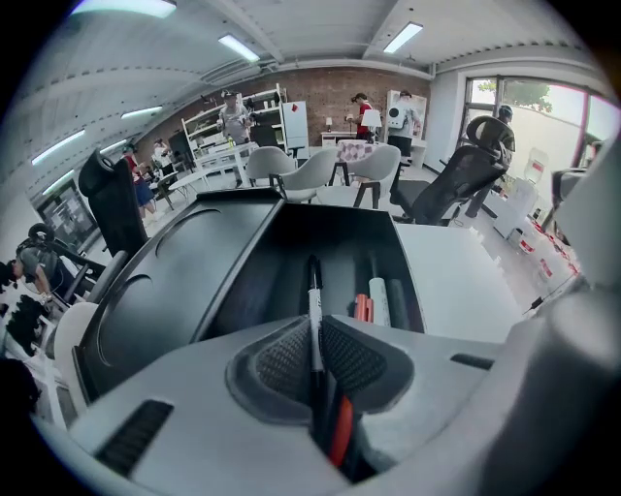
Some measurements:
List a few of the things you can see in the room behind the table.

People, chairs, shelves, a lamp, ceiling lights, windows

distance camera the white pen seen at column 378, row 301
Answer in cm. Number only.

12

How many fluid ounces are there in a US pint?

There are 16 US fluid ounces in a US pint.

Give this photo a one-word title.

Workshop

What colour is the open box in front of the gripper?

Black

